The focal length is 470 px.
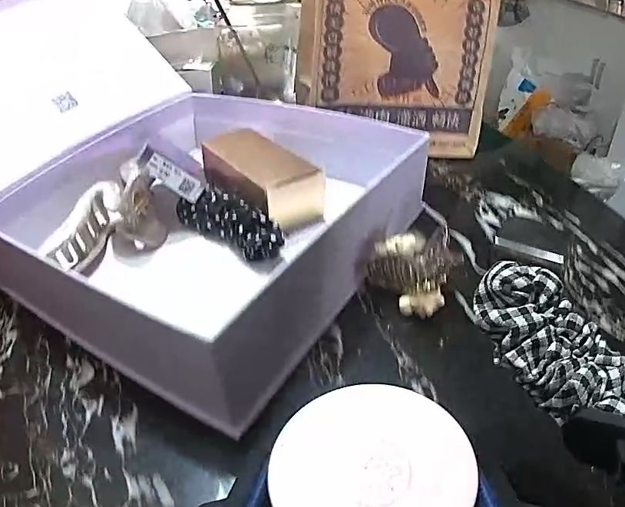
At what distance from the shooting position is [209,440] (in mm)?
191

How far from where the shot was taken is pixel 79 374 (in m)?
0.222

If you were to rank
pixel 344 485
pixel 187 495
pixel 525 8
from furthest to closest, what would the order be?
pixel 525 8
pixel 187 495
pixel 344 485

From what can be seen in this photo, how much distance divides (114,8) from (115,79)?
10.3 centimetres

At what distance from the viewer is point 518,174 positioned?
39.6 centimetres

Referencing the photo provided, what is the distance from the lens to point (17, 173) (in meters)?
0.281

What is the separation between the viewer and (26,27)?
326mm

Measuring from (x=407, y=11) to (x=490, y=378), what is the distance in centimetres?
28.5

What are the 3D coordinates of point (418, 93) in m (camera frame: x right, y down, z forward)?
(0.084, -0.137, 0.375)

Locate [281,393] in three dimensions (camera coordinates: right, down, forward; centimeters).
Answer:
(-1.5, 6.4, 21.1)

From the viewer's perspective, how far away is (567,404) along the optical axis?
4.80 inches

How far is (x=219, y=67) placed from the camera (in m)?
0.465

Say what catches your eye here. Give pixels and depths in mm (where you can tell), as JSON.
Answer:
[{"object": "open lilac box", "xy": [246, 312], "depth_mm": 174}, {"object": "gold carton", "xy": [265, 182], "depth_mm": 286}, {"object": "black beaded band", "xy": [232, 223]}, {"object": "round pink jar", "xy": [373, 487], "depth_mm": 94}, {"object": "black marble table", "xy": [7, 434], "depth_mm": 191}]

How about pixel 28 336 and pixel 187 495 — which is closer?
pixel 187 495

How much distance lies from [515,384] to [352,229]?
11.3 cm

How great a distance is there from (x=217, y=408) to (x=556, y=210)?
0.304 metres

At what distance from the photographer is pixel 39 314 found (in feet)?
0.836

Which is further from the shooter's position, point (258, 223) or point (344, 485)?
point (258, 223)
